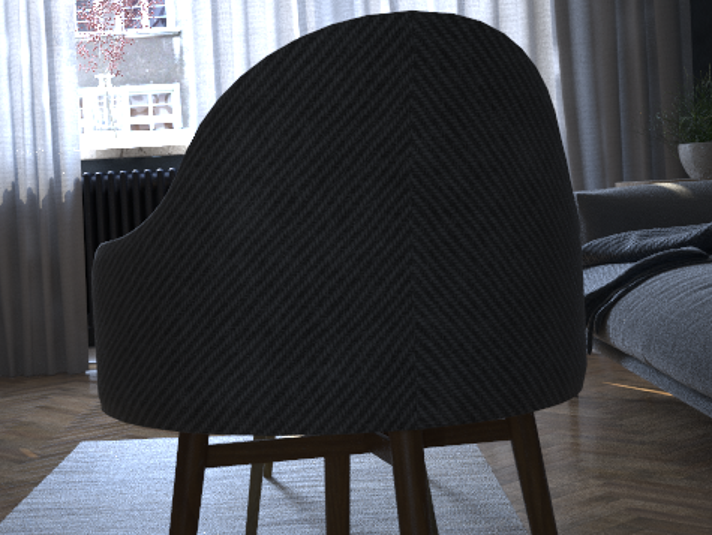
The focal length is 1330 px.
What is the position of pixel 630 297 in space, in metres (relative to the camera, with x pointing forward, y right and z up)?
(3.02, 0.61, -0.06)

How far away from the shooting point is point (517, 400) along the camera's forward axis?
155 cm

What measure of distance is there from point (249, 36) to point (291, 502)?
2513 millimetres

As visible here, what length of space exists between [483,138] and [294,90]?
8.6 inches

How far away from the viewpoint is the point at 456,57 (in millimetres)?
1433

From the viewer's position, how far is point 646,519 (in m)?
2.49

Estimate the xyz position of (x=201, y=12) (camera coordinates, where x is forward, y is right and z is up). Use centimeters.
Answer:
(484, -57, 94)

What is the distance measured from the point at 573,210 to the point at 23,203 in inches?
139

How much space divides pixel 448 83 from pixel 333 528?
2.35 ft

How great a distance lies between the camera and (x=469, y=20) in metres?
1.44

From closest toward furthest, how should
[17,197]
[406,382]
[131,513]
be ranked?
1. [406,382]
2. [131,513]
3. [17,197]

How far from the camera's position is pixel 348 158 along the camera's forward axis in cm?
143

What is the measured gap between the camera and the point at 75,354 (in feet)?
16.0

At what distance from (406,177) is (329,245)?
112mm

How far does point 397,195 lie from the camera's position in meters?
1.45

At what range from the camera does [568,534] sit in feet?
7.89

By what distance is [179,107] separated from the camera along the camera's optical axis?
207 inches

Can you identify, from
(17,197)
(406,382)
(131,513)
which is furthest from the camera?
(17,197)

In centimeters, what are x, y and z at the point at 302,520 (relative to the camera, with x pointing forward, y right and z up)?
(255, -10, -48)

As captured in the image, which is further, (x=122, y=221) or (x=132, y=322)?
(x=122, y=221)

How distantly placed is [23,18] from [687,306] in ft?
10.0

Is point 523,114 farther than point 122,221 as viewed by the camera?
No

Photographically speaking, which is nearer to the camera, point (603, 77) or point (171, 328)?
point (171, 328)
